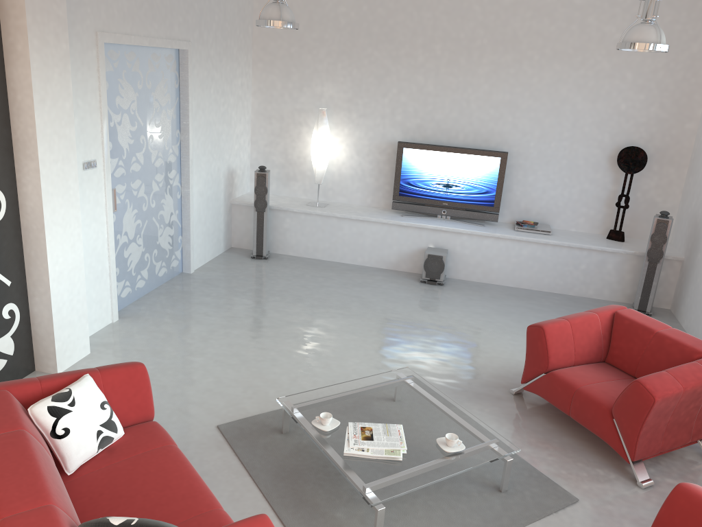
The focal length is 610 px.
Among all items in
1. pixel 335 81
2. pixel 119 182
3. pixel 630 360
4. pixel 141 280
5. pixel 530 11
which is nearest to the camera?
pixel 630 360

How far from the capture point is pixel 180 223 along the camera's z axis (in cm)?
691

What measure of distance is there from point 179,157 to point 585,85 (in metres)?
4.76

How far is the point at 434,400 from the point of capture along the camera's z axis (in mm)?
4185

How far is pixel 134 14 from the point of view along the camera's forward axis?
17.6 ft

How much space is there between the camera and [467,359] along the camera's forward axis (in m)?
5.48

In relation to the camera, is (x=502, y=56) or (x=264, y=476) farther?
(x=502, y=56)

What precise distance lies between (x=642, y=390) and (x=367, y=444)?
177 cm

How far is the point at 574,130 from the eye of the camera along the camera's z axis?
734 cm

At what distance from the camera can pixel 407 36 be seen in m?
7.47

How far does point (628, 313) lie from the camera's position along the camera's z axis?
4.81m

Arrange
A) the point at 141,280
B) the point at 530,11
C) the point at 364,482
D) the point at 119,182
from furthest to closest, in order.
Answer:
the point at 530,11
the point at 141,280
the point at 119,182
the point at 364,482

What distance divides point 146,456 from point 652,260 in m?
5.67

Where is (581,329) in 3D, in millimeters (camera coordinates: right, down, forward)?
(1782, 506, 4695)

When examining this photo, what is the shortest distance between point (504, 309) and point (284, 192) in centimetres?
348

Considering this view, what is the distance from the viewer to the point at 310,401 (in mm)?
4064

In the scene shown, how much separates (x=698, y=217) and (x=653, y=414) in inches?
143

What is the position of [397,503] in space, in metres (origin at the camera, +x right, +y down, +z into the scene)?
(0.28, 1.41, 3.58)

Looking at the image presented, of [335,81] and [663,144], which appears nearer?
[663,144]

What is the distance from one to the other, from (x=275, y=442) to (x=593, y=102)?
556cm

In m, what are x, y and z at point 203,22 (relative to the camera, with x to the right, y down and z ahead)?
(-1.60, -2.61, 6.61)

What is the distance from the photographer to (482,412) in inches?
182
